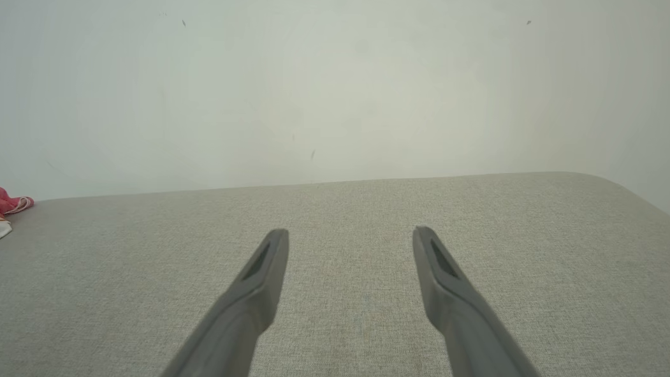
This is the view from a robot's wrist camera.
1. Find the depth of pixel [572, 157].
566 millimeters.
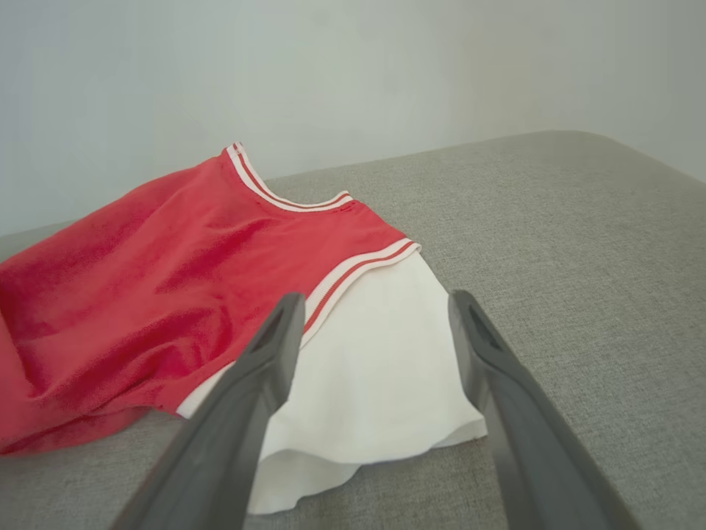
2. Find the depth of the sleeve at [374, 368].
168 millimeters.
